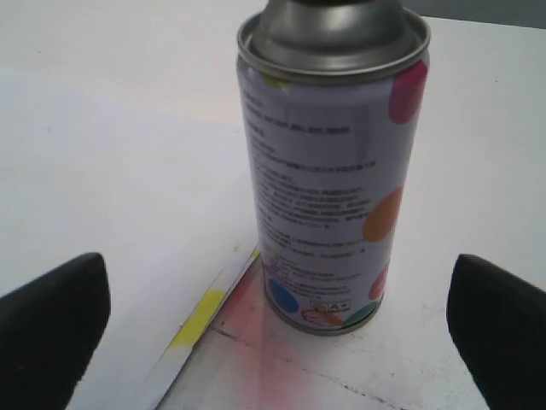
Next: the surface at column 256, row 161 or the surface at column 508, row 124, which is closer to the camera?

surface at column 256, row 161

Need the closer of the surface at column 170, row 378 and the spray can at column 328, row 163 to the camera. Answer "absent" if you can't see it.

spray can at column 328, row 163

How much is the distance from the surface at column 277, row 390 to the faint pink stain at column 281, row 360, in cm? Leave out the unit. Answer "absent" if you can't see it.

1.3

